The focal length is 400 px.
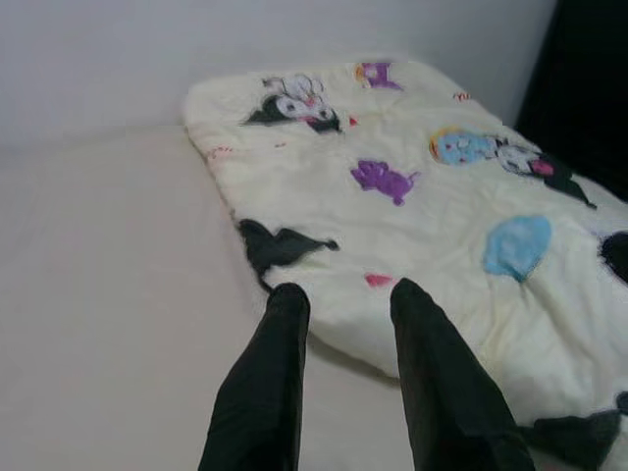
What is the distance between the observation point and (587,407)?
1.170 ft

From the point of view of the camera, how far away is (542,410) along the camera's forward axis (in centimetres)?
36.9

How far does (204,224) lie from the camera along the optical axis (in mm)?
651

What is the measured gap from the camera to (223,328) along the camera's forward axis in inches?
19.90

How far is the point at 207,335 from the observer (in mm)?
499

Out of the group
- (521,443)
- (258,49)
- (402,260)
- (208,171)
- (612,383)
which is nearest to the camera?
(521,443)

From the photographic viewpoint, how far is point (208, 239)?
62.3cm

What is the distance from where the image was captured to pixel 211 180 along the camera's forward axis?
745mm

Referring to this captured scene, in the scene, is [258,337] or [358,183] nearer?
[258,337]

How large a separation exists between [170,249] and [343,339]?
326 mm

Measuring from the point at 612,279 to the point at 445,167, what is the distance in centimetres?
36.3

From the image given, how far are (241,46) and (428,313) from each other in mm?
926

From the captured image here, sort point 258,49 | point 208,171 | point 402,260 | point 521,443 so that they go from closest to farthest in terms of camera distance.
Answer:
point 521,443
point 402,260
point 208,171
point 258,49

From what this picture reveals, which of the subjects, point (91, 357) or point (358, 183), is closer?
point (91, 357)

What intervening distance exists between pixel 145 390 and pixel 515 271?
433mm

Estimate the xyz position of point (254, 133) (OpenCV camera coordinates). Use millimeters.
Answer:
(-122, -191, 754)

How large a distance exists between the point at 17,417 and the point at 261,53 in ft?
2.61

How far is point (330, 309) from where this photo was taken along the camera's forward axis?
0.45 meters

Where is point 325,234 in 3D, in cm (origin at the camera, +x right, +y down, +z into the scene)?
(0.8, -0.2, 56.0)

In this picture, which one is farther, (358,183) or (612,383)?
(358,183)

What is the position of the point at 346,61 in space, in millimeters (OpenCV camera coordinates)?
(66, -421, 967)

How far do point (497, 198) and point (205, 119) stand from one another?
568mm

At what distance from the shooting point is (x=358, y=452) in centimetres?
39.2
